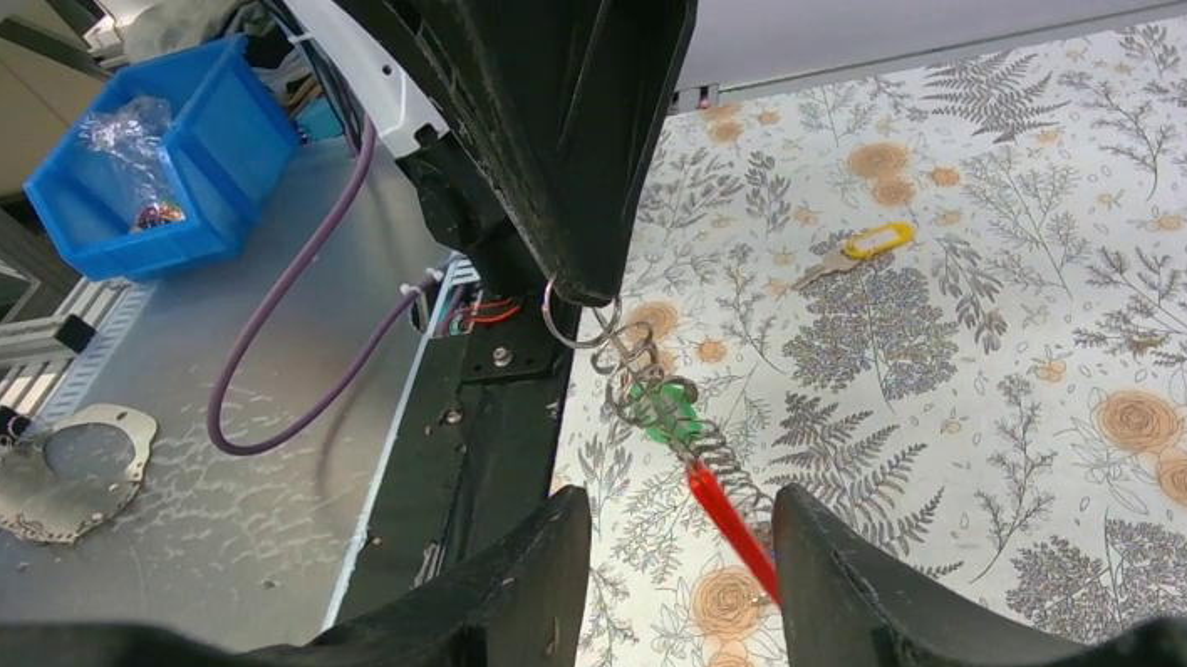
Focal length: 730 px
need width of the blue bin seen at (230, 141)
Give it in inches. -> 9.7in.
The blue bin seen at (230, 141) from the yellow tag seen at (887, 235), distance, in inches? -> 25.0in.
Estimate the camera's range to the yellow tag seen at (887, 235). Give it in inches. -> 19.9in.
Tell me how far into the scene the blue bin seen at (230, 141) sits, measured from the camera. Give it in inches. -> 27.7in.
